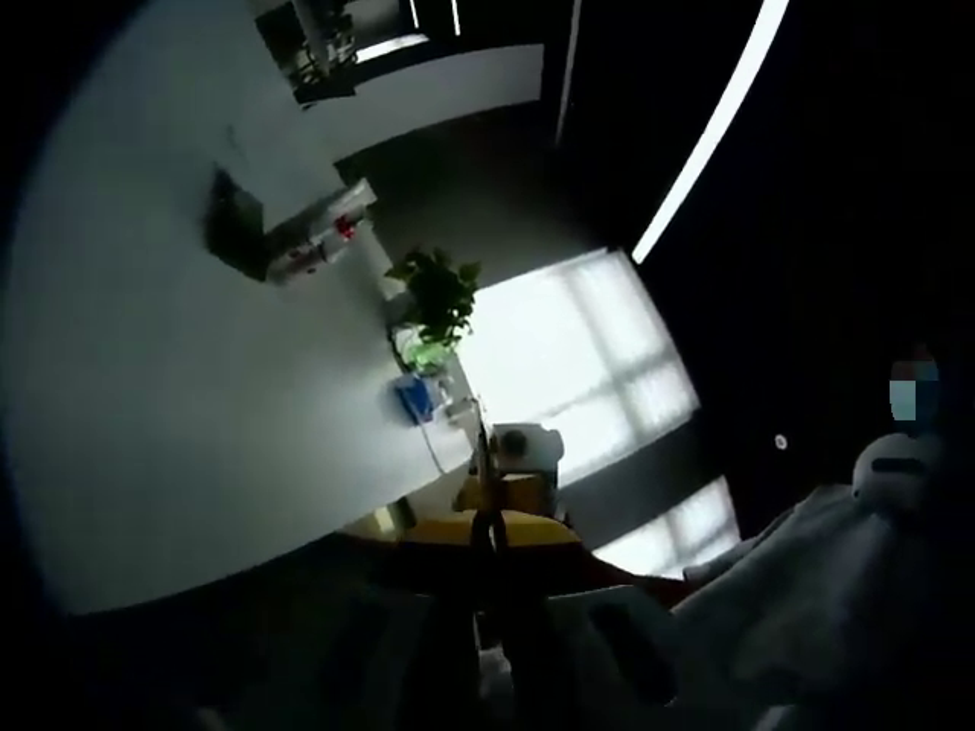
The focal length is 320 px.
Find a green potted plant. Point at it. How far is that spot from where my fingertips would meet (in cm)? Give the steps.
Where the fingertips would meet: pixel (487, 490), depth ~ 12.4 cm
Green potted plant: pixel (434, 305), depth ~ 113.9 cm
Forward = object depth - fingertip depth = 113.9 - 12.4 = 101.5 cm
Right of the fingertips ~ -20.8 cm
Down from the fingertips ~ -26.7 cm
Total distance = sqrt(forward**2 + right**2 + down**2) = sqrt(101.5**2 + (-20.8)**2 + (-26.7)**2) = 107.0 cm
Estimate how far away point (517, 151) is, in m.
2.926
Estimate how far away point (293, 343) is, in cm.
39.2
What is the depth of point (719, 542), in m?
2.168
